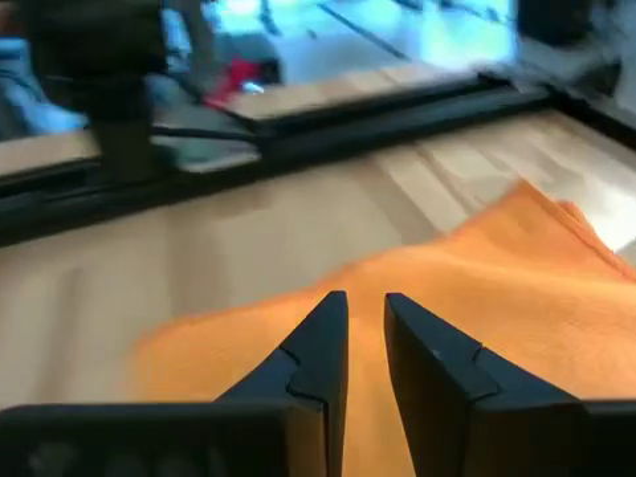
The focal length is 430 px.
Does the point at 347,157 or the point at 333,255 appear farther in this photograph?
the point at 347,157

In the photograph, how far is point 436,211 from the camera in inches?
11.60

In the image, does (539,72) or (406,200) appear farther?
(539,72)

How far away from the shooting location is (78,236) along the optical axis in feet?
1.03

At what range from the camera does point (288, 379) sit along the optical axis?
0.06m

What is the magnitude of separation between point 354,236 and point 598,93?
0.892 feet

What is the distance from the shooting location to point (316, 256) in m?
0.27

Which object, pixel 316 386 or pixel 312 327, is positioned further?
pixel 312 327

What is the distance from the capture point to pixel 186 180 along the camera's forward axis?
32.1cm

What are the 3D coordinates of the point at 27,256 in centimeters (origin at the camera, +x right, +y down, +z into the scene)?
(-19.9, 1.2, 30.3)

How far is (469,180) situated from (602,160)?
108 millimetres

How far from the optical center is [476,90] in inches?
15.84

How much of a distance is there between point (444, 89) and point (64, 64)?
1.014 feet

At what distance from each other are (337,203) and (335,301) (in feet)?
0.71

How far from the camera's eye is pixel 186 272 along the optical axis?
0.902ft

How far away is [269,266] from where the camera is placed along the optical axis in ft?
0.89

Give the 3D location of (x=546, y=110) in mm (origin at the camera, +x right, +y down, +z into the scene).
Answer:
(213, -119, 389)
